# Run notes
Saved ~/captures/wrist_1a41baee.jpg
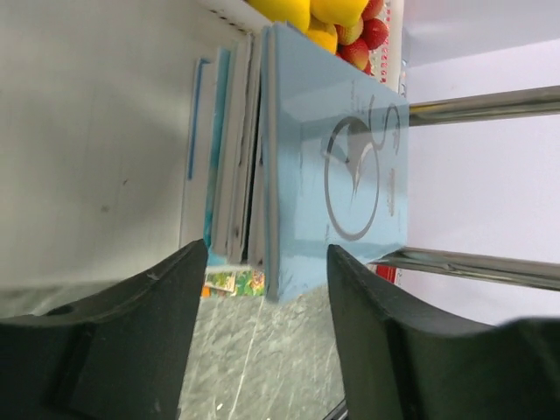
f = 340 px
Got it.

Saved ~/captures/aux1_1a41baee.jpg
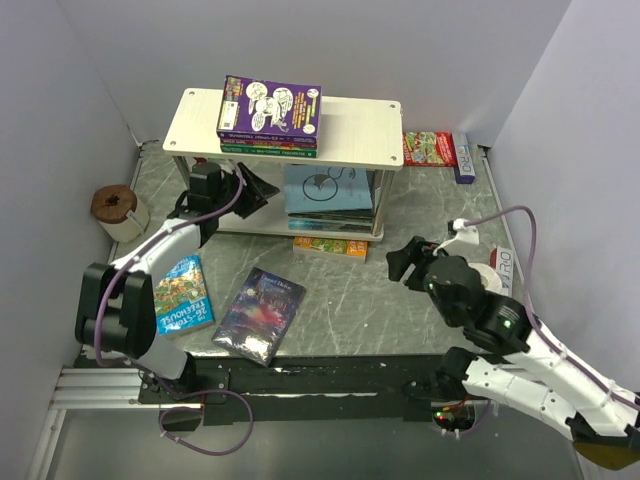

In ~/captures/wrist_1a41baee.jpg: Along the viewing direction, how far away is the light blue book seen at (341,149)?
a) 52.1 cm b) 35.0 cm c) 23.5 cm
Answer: c)
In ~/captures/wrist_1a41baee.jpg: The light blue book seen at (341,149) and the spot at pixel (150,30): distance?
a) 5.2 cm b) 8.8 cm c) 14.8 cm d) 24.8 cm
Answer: c)
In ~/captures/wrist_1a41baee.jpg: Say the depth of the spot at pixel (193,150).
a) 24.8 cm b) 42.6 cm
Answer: a)
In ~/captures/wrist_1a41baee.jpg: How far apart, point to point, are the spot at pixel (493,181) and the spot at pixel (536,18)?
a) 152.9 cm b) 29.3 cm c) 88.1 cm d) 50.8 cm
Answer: b)
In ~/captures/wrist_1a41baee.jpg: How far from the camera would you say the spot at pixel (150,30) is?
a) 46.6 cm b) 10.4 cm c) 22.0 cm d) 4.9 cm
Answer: c)
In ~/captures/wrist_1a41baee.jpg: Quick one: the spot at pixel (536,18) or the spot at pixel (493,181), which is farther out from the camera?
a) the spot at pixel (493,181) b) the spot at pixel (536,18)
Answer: a)
